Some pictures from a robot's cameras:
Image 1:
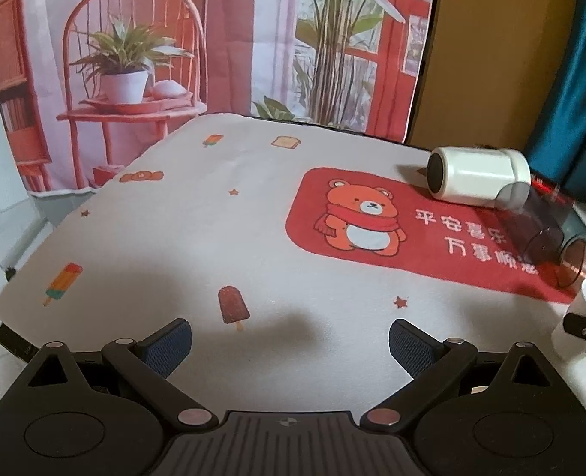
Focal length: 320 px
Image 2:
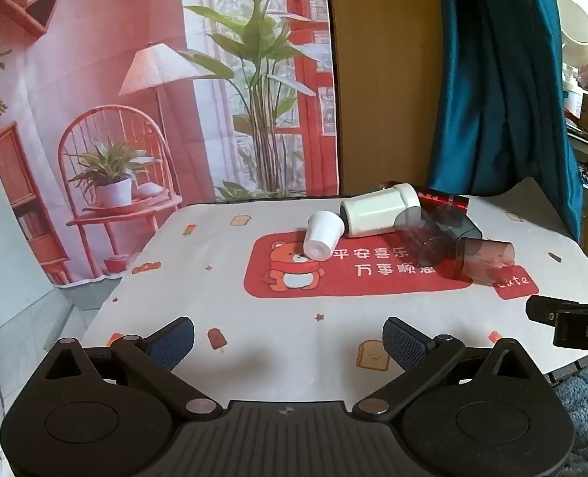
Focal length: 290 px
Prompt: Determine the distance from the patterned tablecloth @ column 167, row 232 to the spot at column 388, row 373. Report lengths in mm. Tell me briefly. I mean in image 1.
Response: ~228mm

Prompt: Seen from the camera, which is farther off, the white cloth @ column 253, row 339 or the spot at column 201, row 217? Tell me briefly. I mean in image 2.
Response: It would be the spot at column 201, row 217.

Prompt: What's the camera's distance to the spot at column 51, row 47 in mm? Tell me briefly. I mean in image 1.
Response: Somewhere near 529mm.

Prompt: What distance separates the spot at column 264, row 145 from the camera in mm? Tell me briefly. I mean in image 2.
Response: Close to 798mm.

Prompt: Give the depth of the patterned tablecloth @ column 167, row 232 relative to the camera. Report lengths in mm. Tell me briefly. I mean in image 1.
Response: The camera is 290mm from the patterned tablecloth @ column 167, row 232.

